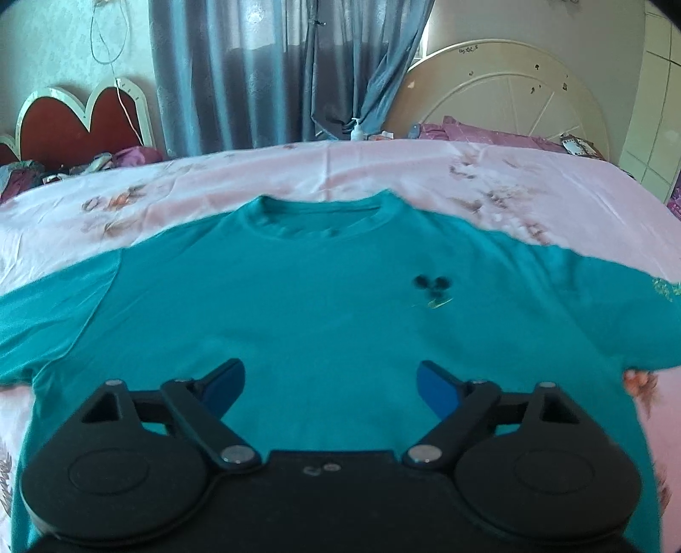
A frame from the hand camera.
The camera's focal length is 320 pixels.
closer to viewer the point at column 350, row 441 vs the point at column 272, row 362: The point at column 350, row 441
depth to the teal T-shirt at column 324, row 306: 0.262 m
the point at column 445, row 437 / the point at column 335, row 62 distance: 1.588 m
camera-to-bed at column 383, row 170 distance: 0.451 m
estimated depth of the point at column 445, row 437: 0.068 m
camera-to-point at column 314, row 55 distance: 1.158 m
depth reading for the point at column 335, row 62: 1.213 m
